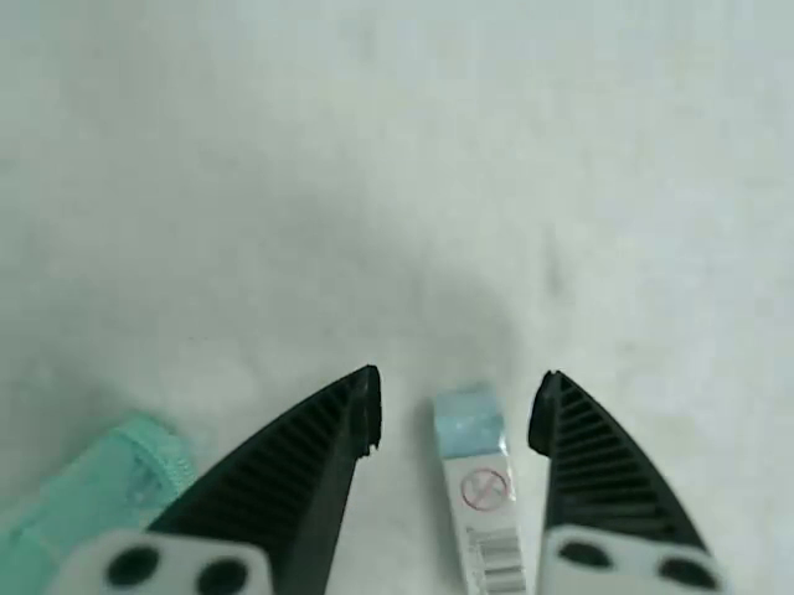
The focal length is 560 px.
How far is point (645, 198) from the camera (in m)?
0.152
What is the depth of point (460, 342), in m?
0.161
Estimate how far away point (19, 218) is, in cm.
14.7
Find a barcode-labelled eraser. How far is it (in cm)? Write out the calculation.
Location: (474, 495)
Opposite edges: (448, 499), (512, 489)
Span in pixels = √((512 − 448)² + (499 − 489)²) = 65 px
Real span ≈ 1.9 cm
Depth = focal length × real span / span in pixels = 560 × 1.9 / 65 = 16.4 cm
